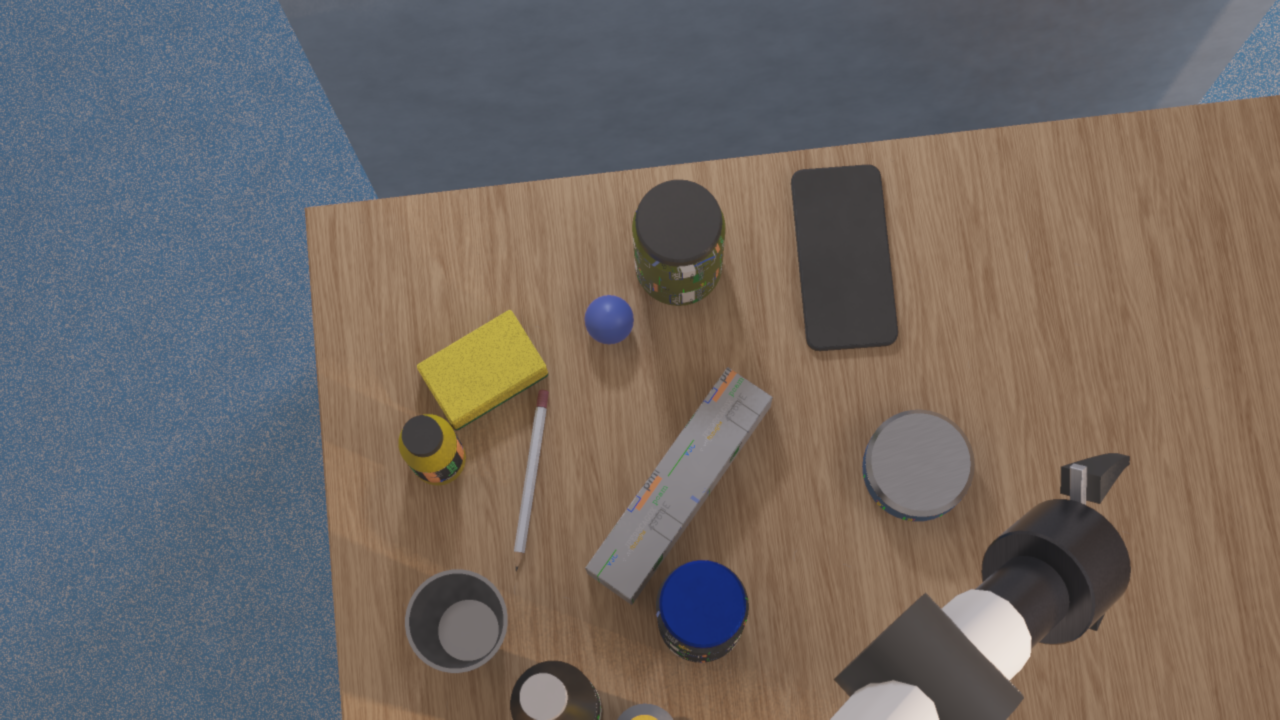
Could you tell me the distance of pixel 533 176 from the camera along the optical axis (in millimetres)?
2032

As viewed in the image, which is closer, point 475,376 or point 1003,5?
point 475,376

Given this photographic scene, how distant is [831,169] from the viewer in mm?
1473

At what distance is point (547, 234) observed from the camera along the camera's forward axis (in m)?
1.473

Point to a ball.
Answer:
(609, 319)

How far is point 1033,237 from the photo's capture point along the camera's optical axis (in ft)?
4.803

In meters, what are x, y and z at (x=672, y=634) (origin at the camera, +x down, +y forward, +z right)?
(0.196, 1.272, 0.023)

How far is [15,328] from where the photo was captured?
240.4cm

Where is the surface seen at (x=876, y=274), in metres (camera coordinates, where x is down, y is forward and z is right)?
(-0.070, 1.451, 0.193)

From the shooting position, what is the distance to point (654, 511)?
137.7cm

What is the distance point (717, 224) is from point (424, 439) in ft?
0.898

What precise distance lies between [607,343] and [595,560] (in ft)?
0.585

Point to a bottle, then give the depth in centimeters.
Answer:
[432, 449], 133.2 centimeters

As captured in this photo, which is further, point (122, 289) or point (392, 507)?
point (122, 289)

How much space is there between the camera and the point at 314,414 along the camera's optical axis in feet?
7.766

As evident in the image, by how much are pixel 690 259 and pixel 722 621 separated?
272mm

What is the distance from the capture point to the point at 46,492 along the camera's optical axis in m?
2.350

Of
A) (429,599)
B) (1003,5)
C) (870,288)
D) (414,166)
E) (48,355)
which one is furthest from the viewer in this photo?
(48,355)

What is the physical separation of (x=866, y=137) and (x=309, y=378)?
0.830 m
